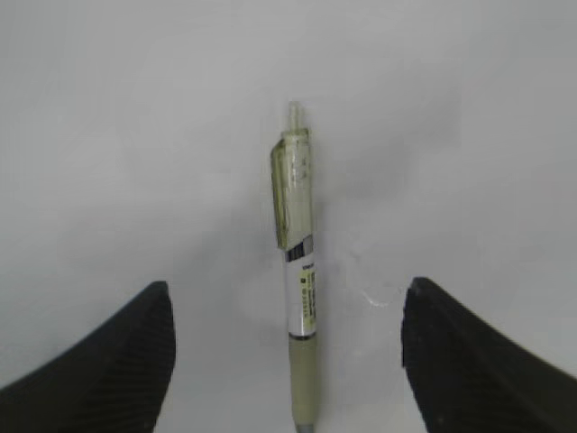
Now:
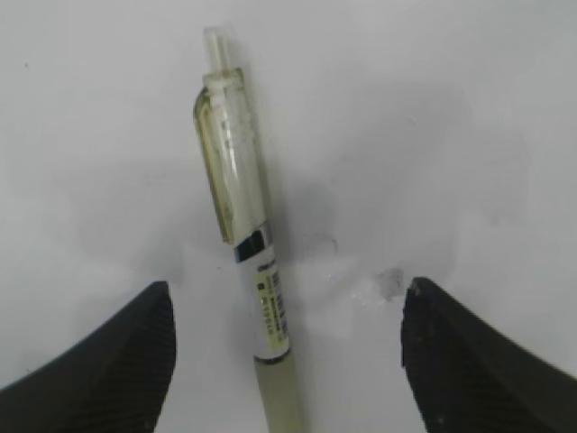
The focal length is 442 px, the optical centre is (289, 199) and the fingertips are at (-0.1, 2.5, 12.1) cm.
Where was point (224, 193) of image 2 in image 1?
[284, 211]
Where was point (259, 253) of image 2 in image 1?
[303, 257]
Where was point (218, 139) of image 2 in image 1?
[286, 174]
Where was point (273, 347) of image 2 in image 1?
[305, 327]
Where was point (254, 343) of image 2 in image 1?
[291, 323]
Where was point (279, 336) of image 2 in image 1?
[311, 320]
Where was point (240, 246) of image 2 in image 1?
[290, 251]
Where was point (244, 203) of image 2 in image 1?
[299, 220]
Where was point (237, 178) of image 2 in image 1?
[296, 201]
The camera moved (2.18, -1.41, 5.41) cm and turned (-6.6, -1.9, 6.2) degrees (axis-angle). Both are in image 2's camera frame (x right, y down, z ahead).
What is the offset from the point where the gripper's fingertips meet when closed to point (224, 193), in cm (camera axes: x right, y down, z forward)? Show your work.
Same point in image 1: (284, 211)
Lens distortion: small
Without the rotation = (284, 211) rotated by (6.6, 1.9, -6.2) degrees = (297, 160)
Parallax in x = 297 - 224 = 73 px
Pixels from centre = 297 - 289 = 8 px
Depth = (focal length * move right - pixels from centre * move ahead) / parallax = (442 * 2.18 - 8 * 5.41) / 73 = (963.56 - 43.28) / 73 = 920.28 / 73 = 12.6 cm
Right of the camera = (x - centre x) * depth / focal length = (224 - 289) * 12.6 / 442 = -1.9 cm
Down from the camera = (y - centre y) * depth / focal length = (193 - 199) * 12.6 / 442 = -0.2 cm
From the fingertips = (right, down, depth) - fingertips = (-1.9, -0.2, 12.6) - (-0.1, 2.5, 12.1) = (-1.8, -2.7, 0.5) cm
Would the fingertips close on that exact spot? no
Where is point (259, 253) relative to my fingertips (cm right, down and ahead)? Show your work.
Same point in image 1: (303, 257)
Lens distortion: small
Without the rotation = (303, 257) rotated by (6.6, 1.9, -6.2) degrees = (321, 203)
Parallax in x = 321 - 259 = 62 px
Pixels from centre = 321 - 289 = 32 px
Depth = (focal length * move right - pixels from centre * move ahead) / parallax = (442 * 2.18 - 32 * 5.41) / 62 = (963.56 - 173.12) / 62 = 790.44 / 62 = 12.7 cm
Right of the camera = (x - centre x) * depth / focal length = (259 - 289) * 12.7 / 442 = -0.9 cm
Down from the camera = (y - centre y) * depth / focal length = (253 - 199) * 12.7 / 442 = 1.6 cm
From the fingertips = (right, down, depth) - fingertips = (-0.9, 1.6, 12.7) - (-0.1, 2.5, 12.1) = (-0.8, -0.9, 0.6) cm
Would the fingertips close on that exact spot? maybe
